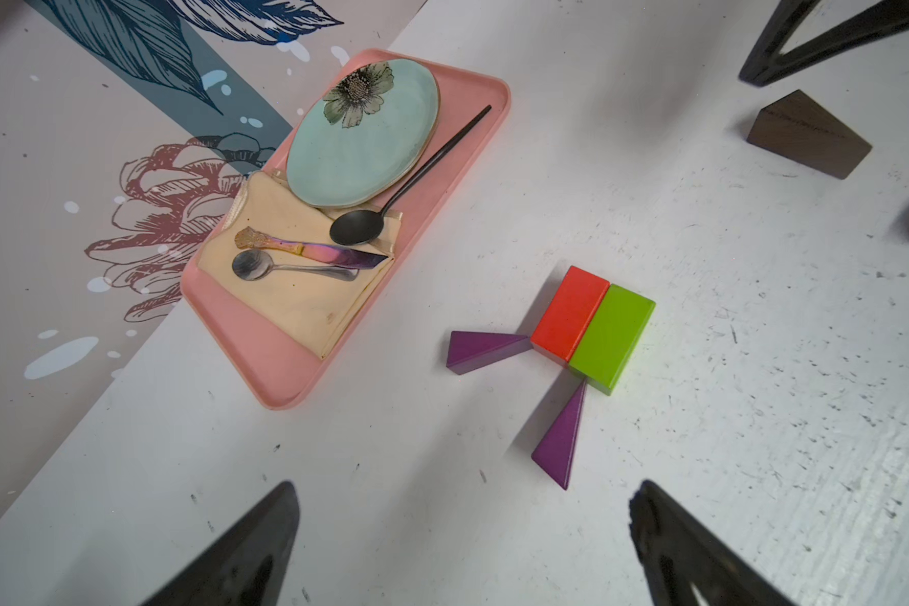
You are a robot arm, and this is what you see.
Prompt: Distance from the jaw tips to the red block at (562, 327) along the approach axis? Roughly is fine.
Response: 14 centimetres

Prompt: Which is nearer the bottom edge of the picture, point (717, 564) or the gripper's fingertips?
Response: point (717, 564)

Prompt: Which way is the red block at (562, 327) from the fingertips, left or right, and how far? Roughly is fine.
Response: right by 7 centimetres

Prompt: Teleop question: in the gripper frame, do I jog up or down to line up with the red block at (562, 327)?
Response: down

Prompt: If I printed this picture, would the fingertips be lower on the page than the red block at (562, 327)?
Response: yes

